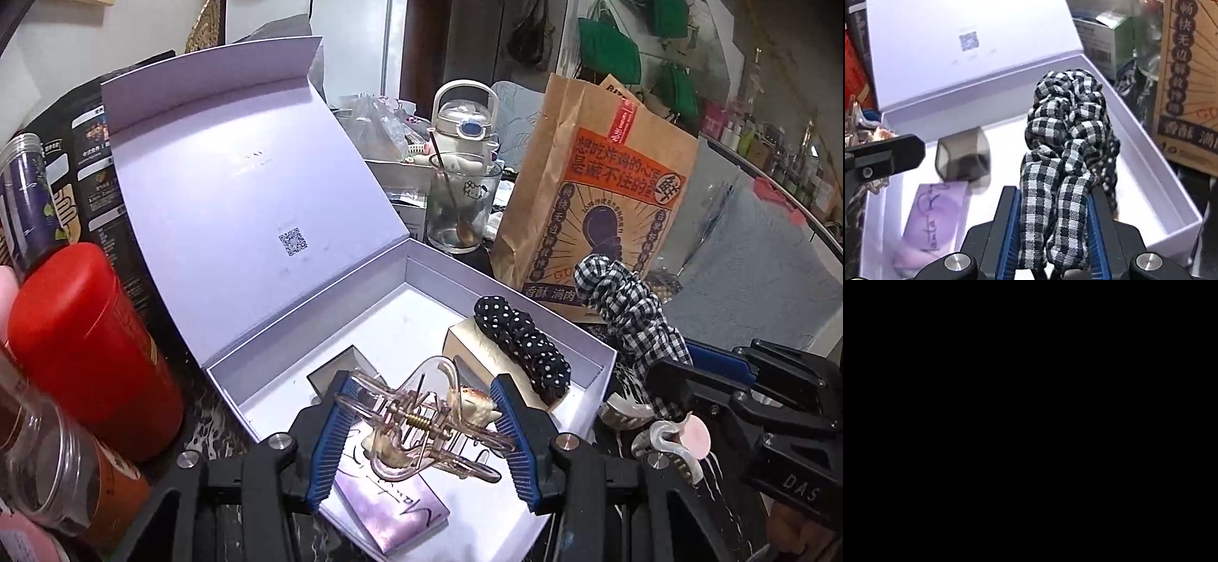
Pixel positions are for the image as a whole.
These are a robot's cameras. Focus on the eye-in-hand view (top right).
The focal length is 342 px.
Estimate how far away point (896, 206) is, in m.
0.281
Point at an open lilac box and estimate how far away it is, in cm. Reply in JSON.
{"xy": [1177, 204], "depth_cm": 21.1}
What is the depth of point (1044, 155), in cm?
12.1
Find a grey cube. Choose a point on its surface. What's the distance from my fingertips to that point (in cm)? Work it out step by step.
Where the fingertips would meet: pixel (1056, 199), depth ≈ 12.9 cm
Grey cube: pixel (963, 157), depth ≈ 28.8 cm
Ahead = object depth - fingertip depth = 28.8 - 12.9 = 15.9 cm
Right of the fingertips ≈ -7.9 cm
Down from the fingertips ≈ 0.8 cm
Total distance = √(ahead² + right² + down²) = √(15.9² + (-7.9)² + 0.8²) = 17.8 cm
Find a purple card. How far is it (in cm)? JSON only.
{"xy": [933, 216], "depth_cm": 26.1}
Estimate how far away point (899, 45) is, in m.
0.339
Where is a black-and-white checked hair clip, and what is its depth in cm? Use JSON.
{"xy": [1060, 149], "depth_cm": 12.4}
